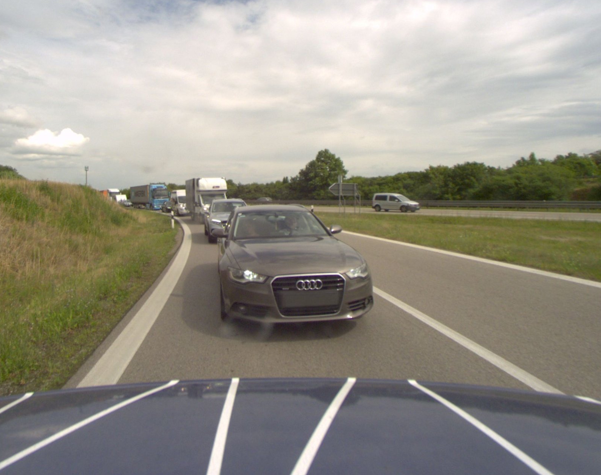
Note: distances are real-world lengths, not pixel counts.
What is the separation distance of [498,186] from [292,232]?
54590mm

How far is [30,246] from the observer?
886cm

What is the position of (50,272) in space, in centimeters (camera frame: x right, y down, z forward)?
(-689, 100, 844)

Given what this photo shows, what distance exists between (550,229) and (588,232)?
1.45 metres

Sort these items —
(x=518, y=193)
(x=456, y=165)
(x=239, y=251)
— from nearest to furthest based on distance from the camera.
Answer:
(x=239, y=251), (x=518, y=193), (x=456, y=165)

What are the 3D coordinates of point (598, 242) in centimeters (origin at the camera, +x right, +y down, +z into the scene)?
(1126, 5, 1605)

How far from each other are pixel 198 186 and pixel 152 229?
5.15 m

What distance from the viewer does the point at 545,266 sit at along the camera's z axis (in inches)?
346

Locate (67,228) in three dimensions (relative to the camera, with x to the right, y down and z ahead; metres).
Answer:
(-9.00, -0.28, 11.79)

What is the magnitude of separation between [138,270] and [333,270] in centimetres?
552

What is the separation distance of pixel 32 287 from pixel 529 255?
13.5 meters

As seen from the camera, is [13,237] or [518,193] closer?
[13,237]

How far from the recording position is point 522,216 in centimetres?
2879

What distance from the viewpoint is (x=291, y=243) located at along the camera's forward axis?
6.04 m

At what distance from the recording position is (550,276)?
7971mm

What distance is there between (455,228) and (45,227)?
20.6 metres

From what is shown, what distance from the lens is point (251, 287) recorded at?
12.3 ft

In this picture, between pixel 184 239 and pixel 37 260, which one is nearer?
pixel 37 260

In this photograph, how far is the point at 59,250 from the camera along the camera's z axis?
10.0m

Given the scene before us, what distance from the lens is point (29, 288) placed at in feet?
23.1

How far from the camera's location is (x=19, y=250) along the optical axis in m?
8.56

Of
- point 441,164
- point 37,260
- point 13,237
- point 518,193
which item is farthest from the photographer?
point 441,164
